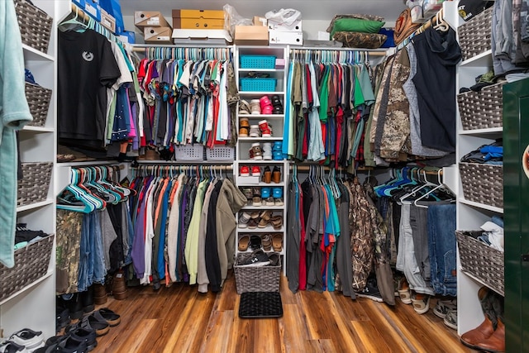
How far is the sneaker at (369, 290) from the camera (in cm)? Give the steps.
Opposite edges: (356, 293), (380, 293)
Real size across the view: about 19.1 cm
Size in pixels = 380 - 356 = 24 px
Focal length: about 270 px
Distance = focal length * real size / size in pixels = 270 * 19.1 / 24 = 214.9 cm
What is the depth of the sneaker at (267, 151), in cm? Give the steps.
Opposite edges: (266, 142), (267, 160)
Real size across the view: about 16.5 cm
Size in pixels = sqrt((267 - 266)^2 + (160 - 142)^2) = 18 px
Distance = focal length * real size / size in pixels = 270 * 16.5 / 18 = 247.5 cm
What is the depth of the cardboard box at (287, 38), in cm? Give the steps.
Opposite edges: (269, 37), (302, 38)
Real size across the view: about 30.1 cm
Size in pixels = sqrt((302 - 269)^2 + (38 - 37)^2) = 33 px
Distance = focal length * real size / size in pixels = 270 * 30.1 / 33 = 246.3 cm
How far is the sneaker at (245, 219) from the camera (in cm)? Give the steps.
Opposite edges: (245, 212), (240, 227)
Real size across the view: about 15.3 cm
Size in pixels = sqrt((245 - 240)^2 + (227 - 212)^2) = 16 px
Distance = focal length * real size / size in pixels = 270 * 15.3 / 16 = 258.2 cm
